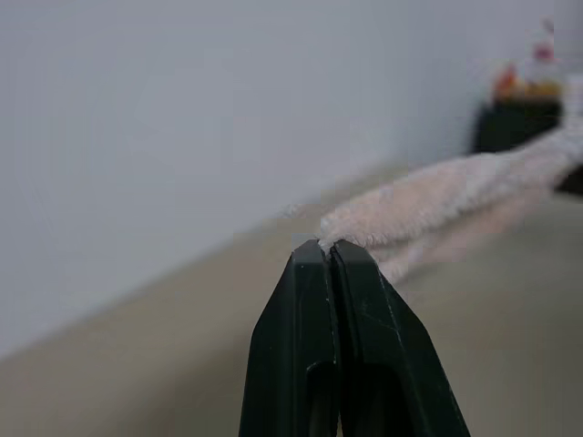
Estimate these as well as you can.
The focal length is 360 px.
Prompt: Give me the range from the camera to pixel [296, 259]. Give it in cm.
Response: 7.9 centimeters

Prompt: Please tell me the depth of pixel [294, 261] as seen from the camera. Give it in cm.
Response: 7.9 centimeters

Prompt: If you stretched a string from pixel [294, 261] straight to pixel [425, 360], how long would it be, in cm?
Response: 3.2 centimeters

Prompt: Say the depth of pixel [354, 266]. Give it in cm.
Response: 7.5 centimeters

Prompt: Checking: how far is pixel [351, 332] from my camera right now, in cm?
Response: 6.1 centimeters

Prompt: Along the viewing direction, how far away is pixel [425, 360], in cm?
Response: 5.8 centimeters

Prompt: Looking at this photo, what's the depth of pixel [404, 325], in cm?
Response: 6.3 centimeters

